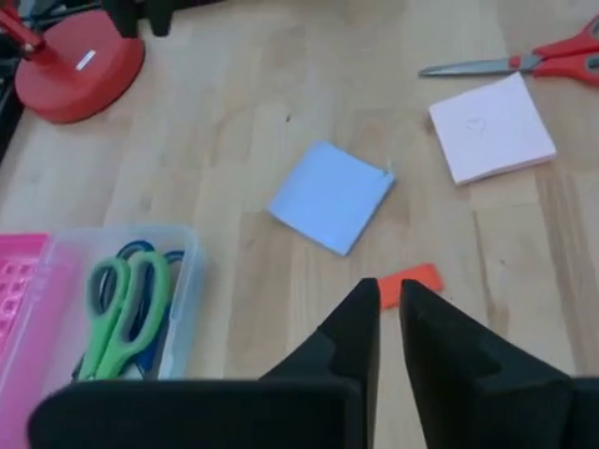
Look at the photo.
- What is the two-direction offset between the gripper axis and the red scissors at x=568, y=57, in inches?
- Right by 6.4 inches; up by 2.9 inches.
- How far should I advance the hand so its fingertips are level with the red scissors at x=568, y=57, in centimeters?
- About 25.6 centimeters.
